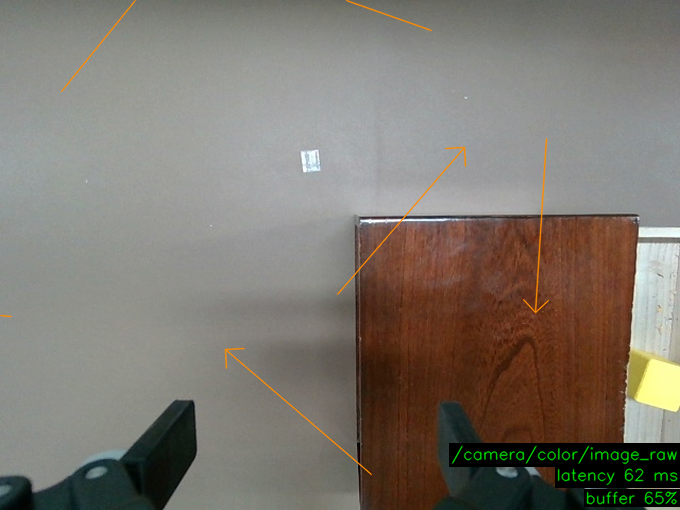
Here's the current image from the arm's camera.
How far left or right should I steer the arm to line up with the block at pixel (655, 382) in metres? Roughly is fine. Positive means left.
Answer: -0.34
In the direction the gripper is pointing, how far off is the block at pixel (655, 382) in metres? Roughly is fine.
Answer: 0.26
